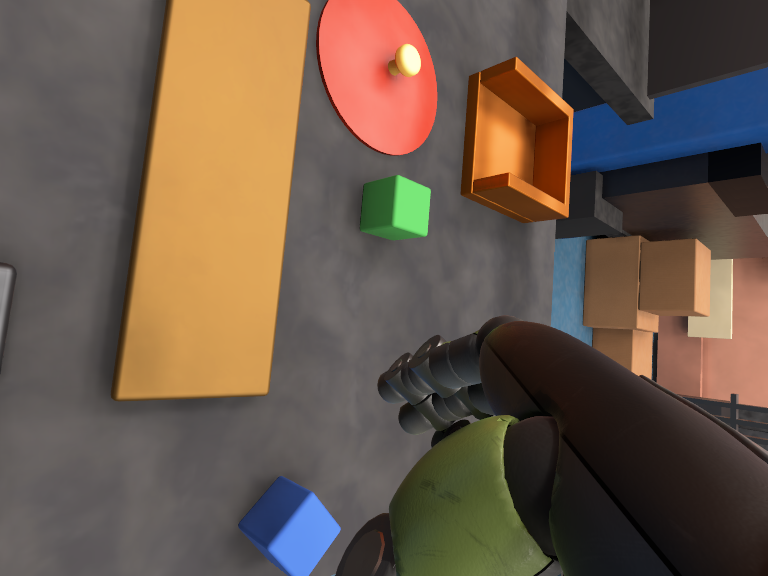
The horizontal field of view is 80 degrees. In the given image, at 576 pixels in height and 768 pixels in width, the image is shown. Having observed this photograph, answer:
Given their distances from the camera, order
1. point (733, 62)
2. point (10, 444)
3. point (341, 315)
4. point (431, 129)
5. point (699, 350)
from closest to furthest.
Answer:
point (10, 444)
point (341, 315)
point (431, 129)
point (733, 62)
point (699, 350)

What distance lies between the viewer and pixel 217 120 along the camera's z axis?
30.0cm

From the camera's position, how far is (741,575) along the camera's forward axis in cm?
5.0

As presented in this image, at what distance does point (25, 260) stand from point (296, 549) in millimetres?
237

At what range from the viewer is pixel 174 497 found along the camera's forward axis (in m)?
0.293

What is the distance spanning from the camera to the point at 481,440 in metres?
0.087

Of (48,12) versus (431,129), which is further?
(431,129)

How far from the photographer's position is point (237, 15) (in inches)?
12.23

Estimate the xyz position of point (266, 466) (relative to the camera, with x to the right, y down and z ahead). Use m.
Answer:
(-0.086, 0.131, 0.339)

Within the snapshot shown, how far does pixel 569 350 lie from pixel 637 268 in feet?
9.730

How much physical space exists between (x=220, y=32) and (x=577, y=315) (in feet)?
9.404

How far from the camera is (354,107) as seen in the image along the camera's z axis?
1.290ft

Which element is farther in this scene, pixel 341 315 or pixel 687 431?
pixel 341 315

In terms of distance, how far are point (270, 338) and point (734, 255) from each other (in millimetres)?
3738

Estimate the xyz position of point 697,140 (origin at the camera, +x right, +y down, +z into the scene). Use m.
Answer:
(1.237, -0.582, 1.817)

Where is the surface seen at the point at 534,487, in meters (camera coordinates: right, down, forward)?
(0.026, 0.034, 0.078)

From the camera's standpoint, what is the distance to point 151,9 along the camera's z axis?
0.287 m

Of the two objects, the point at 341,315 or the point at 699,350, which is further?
the point at 699,350

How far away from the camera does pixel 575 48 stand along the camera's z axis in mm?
891

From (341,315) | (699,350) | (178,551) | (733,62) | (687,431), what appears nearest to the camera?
(687,431)

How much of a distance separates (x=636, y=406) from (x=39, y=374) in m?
0.283

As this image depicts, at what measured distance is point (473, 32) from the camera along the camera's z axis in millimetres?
529

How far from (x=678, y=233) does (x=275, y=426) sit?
299.8 centimetres
